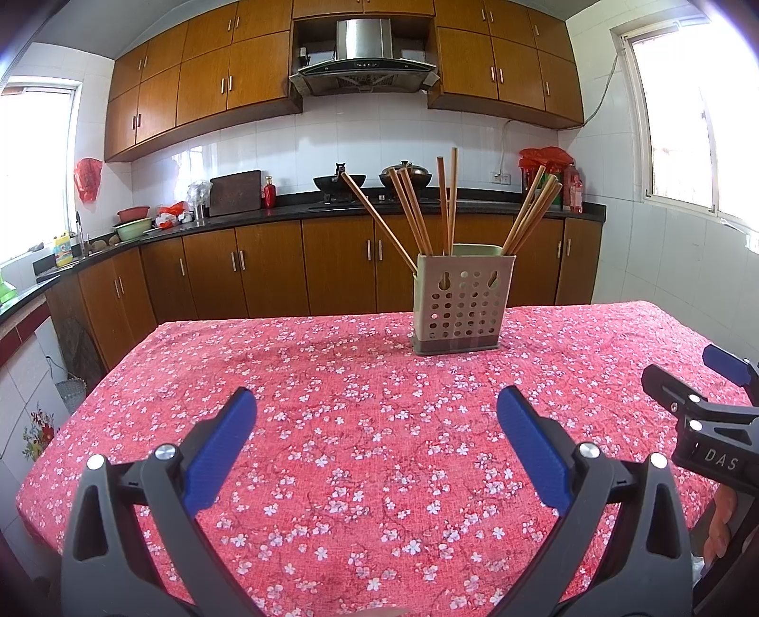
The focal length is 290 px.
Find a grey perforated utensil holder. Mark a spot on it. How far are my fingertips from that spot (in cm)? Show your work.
Where the fingertips would meet: at (377, 385), depth ≈ 13.1 cm
Grey perforated utensil holder: at (459, 290), depth ≈ 37.4 cm
Forward = object depth - fingertip depth = 37.4 - 13.1 = 24.3 cm
Right of the fingertips ≈ 10.8 cm
Down from the fingertips ≈ -6.1 cm
Distance = √(forward² + right² + down²) = √(24.3² + 10.8² + (-6.1)²) = 27.3 cm
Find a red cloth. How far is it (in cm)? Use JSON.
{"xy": [378, 482], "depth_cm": 21.8}
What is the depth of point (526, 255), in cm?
159.0
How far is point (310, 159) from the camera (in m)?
1.843
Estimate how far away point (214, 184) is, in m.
1.791
